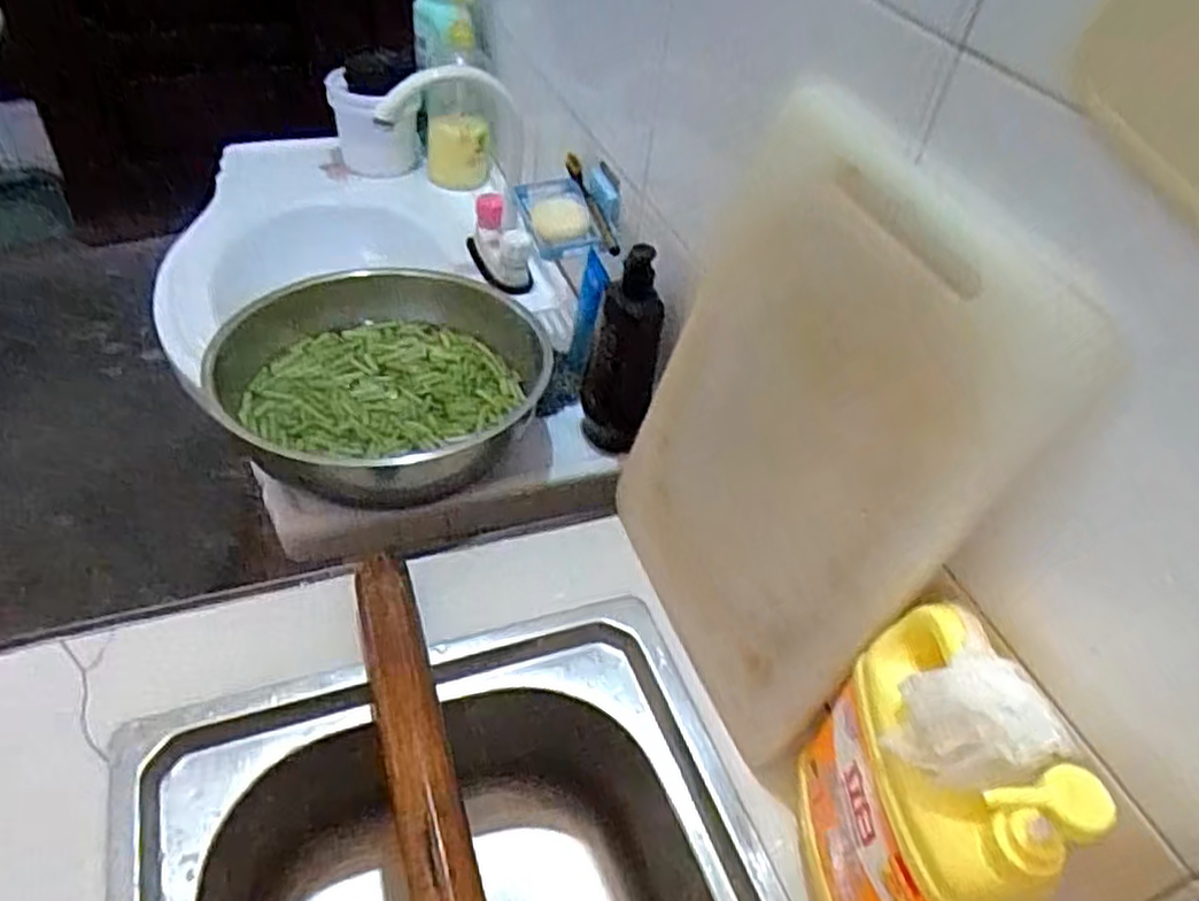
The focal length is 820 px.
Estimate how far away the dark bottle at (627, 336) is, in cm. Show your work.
Edges: (653, 246), (602, 451)
Actual size ≈ 20.4 cm
Size in the image = sqrt((653 - 602)^2 + (451 - 246)^2) = 211 px
Depth = focal length * actual size / size in the image = 820 * 20.4 / 211 = 79.3 cm
